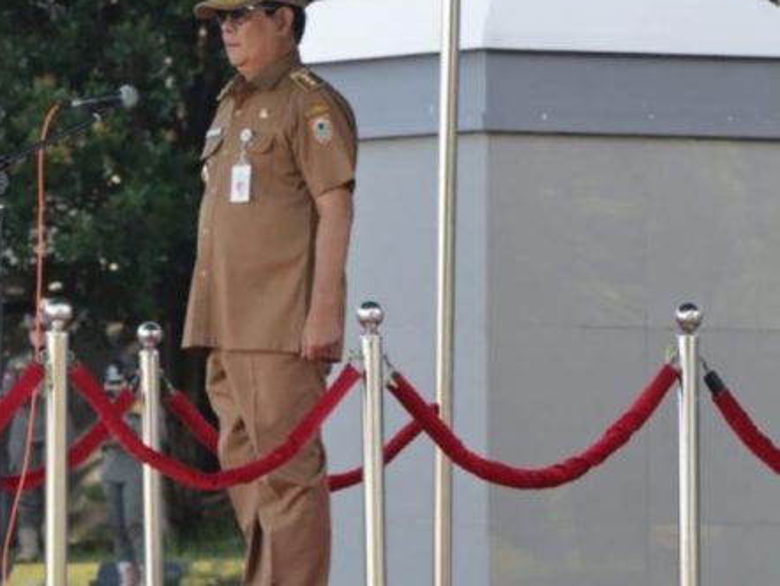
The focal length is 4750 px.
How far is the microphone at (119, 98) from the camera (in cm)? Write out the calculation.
Edge pixels: (70, 101), (140, 98)
Actual span across the line of sight ≈ 25.6 cm
Span in pixels = √((140 - 70)² + (101 - 98)²) = 70 px
Depth = focal length · actual span / span in pixels = 4750 · 25.6 / 70 = 1737.1 cm
